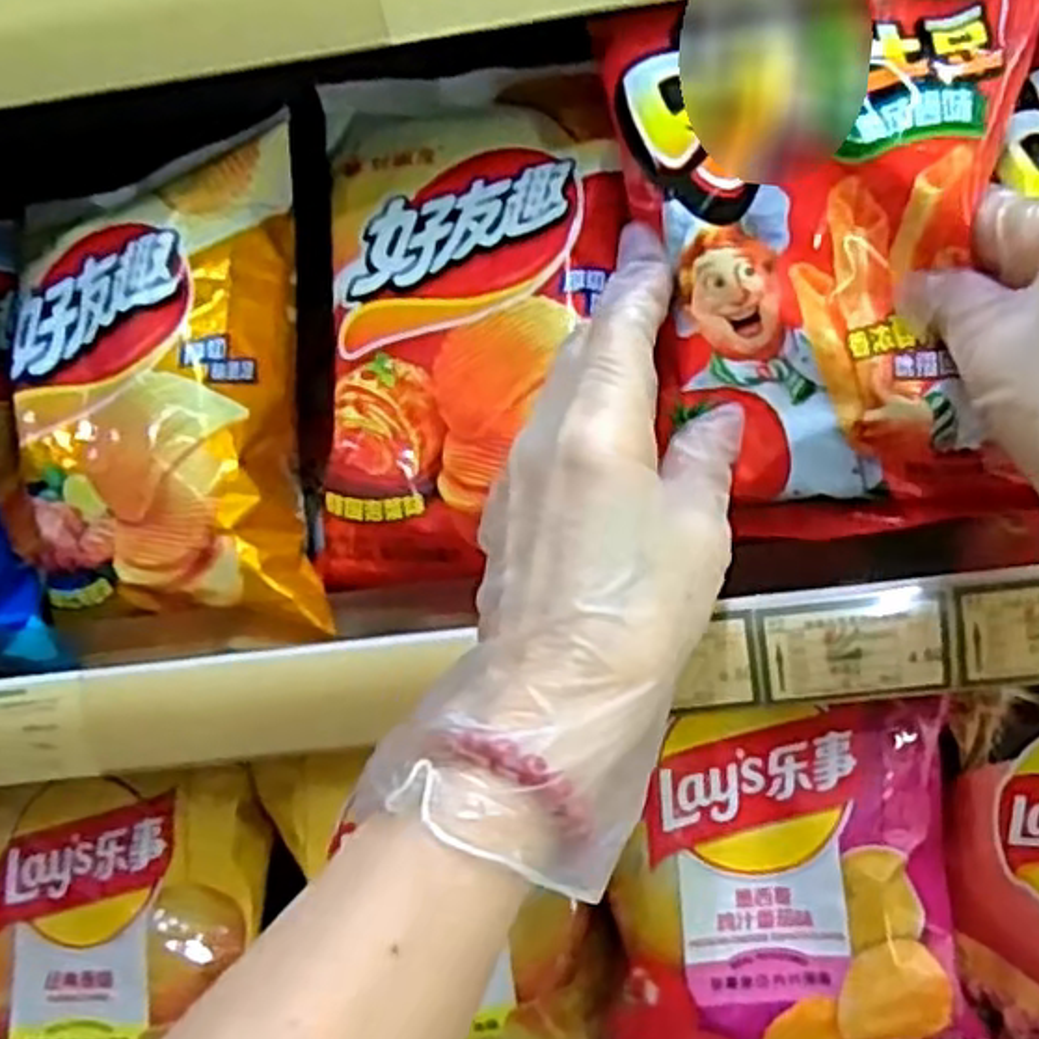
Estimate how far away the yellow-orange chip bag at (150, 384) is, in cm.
40.6
